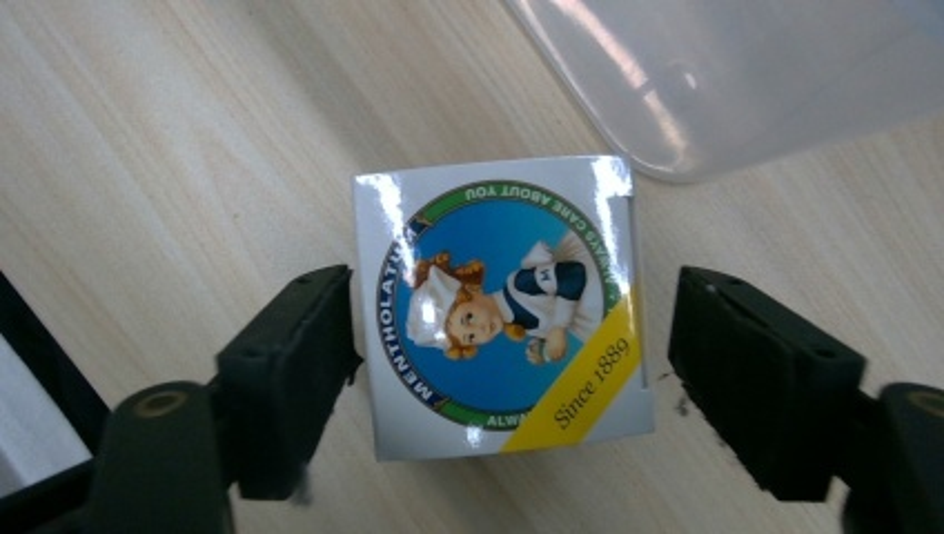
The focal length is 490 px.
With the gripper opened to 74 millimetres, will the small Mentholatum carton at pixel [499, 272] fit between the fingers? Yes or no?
Yes
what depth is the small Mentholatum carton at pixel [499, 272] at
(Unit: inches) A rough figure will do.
3 inches
